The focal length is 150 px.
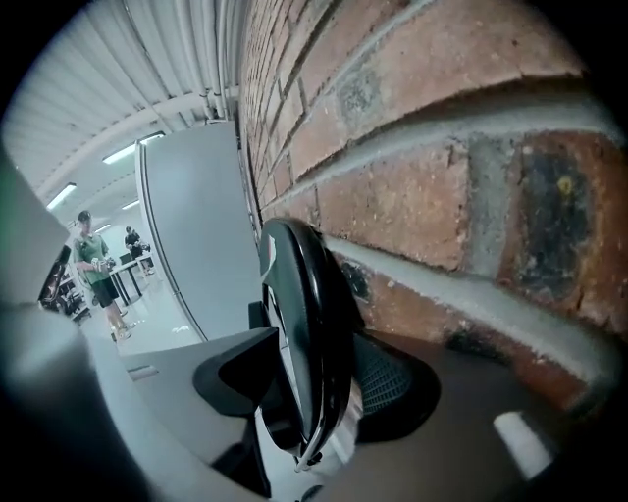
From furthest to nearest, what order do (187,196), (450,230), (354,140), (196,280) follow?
(196,280)
(187,196)
(354,140)
(450,230)

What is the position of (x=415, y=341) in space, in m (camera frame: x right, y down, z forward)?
(0.055, 0.047, 0.064)

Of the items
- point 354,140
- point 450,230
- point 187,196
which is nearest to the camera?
point 450,230

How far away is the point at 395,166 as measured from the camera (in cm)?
5.3

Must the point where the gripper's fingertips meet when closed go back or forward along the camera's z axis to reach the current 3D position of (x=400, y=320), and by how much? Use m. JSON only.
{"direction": "back", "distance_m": 0.037}

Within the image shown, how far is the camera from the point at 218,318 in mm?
746

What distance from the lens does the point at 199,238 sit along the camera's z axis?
625 mm

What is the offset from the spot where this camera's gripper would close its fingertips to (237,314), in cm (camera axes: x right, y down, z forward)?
(-45.0, 30.0, 69.0)

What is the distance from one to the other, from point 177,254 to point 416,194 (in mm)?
907

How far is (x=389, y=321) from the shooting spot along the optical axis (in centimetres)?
7.8

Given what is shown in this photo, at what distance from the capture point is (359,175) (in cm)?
7.5

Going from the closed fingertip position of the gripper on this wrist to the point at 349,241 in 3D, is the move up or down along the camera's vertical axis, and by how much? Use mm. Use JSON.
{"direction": "up", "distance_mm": 63}

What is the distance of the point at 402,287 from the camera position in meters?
0.066

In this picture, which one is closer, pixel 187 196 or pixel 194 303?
pixel 187 196

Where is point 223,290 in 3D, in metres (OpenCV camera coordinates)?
(-0.502, 0.195, 0.731)

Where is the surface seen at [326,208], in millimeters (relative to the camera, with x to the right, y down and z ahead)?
(10, -39, 120)

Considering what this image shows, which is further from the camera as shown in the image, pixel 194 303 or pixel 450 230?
pixel 194 303

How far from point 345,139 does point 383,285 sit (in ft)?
0.292

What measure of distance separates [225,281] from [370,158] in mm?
859

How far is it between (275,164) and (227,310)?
0.836 m

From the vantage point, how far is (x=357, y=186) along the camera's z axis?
0.079 meters

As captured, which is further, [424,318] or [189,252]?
[189,252]

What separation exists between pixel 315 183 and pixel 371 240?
0.259 ft

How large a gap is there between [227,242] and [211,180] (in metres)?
0.318

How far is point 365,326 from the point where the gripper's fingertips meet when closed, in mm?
53

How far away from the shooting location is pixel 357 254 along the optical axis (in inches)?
3.77

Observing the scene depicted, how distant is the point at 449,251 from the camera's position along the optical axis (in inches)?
1.68
